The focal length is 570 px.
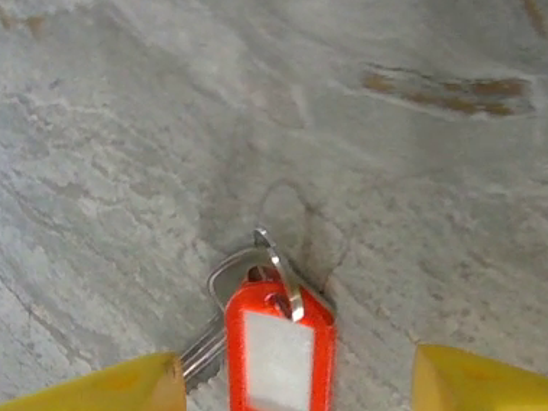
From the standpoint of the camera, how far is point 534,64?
0.242 ft

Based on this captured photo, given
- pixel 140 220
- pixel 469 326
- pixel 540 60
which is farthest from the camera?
pixel 140 220

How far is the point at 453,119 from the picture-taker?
0.268 feet

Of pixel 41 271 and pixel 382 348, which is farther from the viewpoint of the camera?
pixel 41 271

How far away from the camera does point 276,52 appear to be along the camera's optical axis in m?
0.09

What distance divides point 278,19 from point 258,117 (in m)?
0.02

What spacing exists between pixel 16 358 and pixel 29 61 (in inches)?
3.53

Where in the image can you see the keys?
[279,372]

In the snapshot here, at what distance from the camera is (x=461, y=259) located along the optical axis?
91 mm

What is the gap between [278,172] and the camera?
0.10 metres

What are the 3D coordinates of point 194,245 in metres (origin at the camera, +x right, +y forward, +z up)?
(-0.016, 0.115, -0.008)

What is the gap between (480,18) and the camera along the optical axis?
74 millimetres

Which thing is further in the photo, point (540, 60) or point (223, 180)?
point (223, 180)

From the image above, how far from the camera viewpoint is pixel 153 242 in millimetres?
119

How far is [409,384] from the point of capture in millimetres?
107

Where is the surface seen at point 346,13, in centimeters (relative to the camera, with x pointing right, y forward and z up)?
(1.1, 8.1, 2.8)

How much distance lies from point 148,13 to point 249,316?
59mm

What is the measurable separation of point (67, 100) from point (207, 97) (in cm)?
3.3
